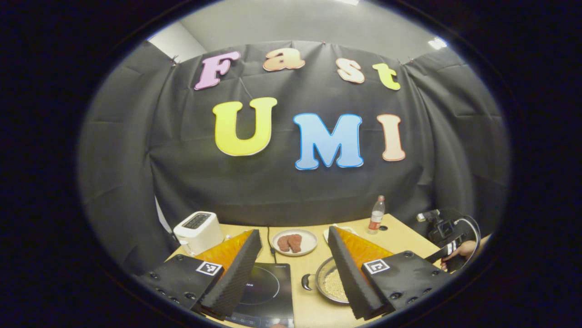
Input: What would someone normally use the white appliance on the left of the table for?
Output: It looks like a toaster, which is used for toasting slices of bread.
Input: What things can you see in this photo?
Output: There are colourful letters on a dark cloth, and a table with a toaster, a plate of brown food, a pan, a cooktop and a bottle, with gripper jaws in front.
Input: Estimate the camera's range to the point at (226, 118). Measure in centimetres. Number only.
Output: 69.2
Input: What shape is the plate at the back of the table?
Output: The plate is round.
